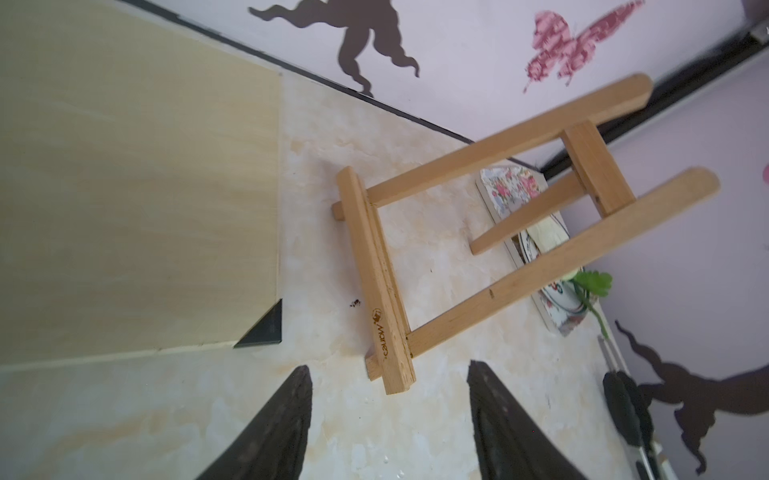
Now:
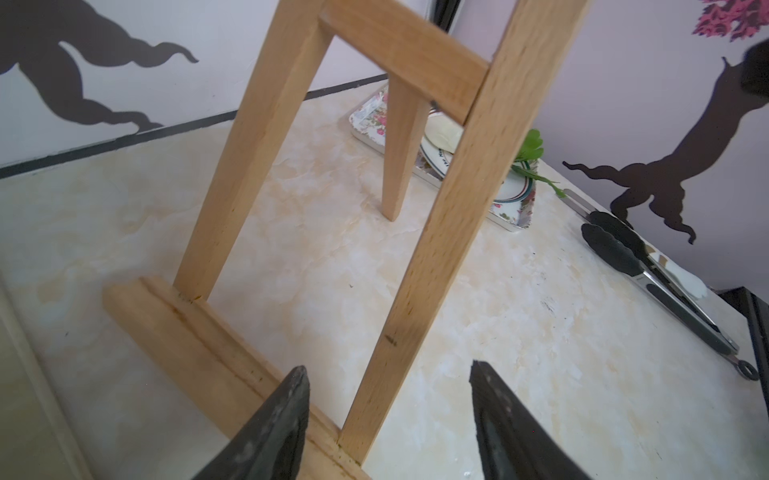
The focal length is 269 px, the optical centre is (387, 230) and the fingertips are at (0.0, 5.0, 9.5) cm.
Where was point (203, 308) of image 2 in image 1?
[375, 211]
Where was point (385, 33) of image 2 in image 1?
[592, 156]
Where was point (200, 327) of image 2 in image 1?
[375, 219]
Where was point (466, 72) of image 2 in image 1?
[622, 195]
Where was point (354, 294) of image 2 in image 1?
[430, 277]
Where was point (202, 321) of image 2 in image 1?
[376, 217]
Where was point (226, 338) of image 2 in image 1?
[383, 235]
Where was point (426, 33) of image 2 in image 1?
[613, 168]
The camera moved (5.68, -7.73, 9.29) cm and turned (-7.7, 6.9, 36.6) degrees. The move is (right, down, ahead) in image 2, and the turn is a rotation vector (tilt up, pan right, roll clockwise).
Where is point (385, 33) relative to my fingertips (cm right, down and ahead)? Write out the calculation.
In image 1: (592, 156)
Lens distortion: small
With the camera's turn undone = (592, 156) rotated by (7.7, -6.9, -36.6) degrees = (466, 23)
Parallax in x = 466 - 385 = 81 px
Pixels from centre = 466 - 387 = 79 px
Depth = (focal length × move right - pixels from centre × move ahead) / parallax = (269 × 5.68 - 79 × 9.29) / 81 = (1527.92 - 733.91) / 81 = 794.01 / 81 = 9.8 cm
Right of the camera ≈ -0.1 cm
Down from the camera ≈ -6.8 cm
Offset = (right, down, depth) - fingertips = (-0.1, -6.8, 9.8) - (0.0, 5.0, 9.5) = (-0.1, -11.8, 0.3) cm
Between the fingers? no
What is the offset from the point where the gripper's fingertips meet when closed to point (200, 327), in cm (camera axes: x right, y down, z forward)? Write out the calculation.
In image 1: (375, 219)
Lens distortion: small
With the camera's turn undone = (375, 219) rotated by (7.7, -6.9, -36.6) degrees = (328, 204)
Parallax in x = 328 - 200 = 128 px
Pixels from centre = 328 - 387 = -59 px
Depth = (focal length × move right - pixels from centre × move ahead) / parallax = (269 × 5.68 - (-59) × 9.29) / 128 = (1527.92 - (-548.11)) / 128 = 2076.03 / 128 = 16.2 cm
Right of the camera ≈ -11.3 cm
Down from the camera ≈ 5.5 cm
Offset = (right, down, depth) - fingertips = (-11.3, 5.5, 16.2) - (0.0, 5.0, 9.5) = (-11.3, 0.5, 6.7) cm
Between the fingers? no
